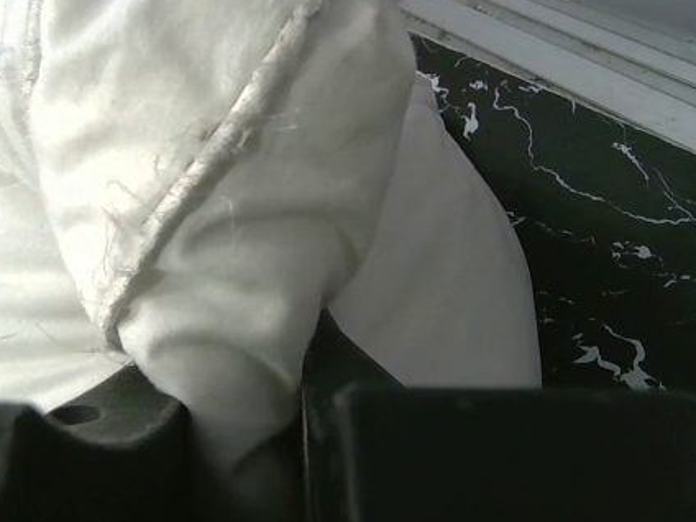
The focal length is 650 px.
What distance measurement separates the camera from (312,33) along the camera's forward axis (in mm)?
89

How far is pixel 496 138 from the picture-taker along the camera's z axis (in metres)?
0.391

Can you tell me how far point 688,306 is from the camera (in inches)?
12.17

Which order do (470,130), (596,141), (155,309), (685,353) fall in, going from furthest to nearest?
(470,130) > (596,141) > (685,353) > (155,309)

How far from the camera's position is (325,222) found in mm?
99

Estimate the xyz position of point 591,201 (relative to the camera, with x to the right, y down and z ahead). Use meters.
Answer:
(0.127, -0.032, 0.347)

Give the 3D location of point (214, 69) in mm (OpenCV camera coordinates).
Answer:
(-19, -27, 89)

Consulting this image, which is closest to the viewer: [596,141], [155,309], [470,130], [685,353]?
[155,309]

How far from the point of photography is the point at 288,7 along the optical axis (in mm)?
88

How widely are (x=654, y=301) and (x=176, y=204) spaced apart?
0.945ft

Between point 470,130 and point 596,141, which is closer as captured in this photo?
point 596,141

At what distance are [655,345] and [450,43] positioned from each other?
0.243m

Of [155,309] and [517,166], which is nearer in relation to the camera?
[155,309]

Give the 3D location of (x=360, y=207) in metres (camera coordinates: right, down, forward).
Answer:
(0.002, -0.008, 0.101)

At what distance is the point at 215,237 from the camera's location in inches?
3.57

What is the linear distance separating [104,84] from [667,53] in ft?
1.151

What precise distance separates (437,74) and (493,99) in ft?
0.162

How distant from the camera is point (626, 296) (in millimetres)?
328

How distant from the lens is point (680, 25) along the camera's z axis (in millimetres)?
352

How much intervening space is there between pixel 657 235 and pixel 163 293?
0.961ft

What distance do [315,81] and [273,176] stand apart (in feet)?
0.049

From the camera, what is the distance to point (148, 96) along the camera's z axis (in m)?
0.091

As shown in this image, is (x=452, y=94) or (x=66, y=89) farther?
(x=452, y=94)
